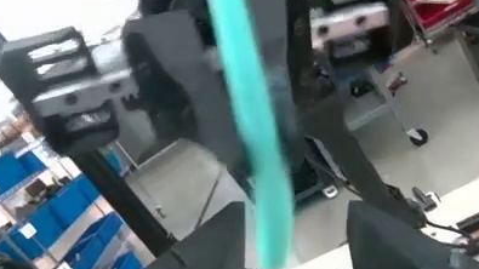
Q: To get the tool pointing straight at the teal handle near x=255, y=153, which way do I go and by how much, in mm?
A: left: 11, up: 12
Q: camera to the teal handle distance pls
Measure in mm. Digits only.
A: 121
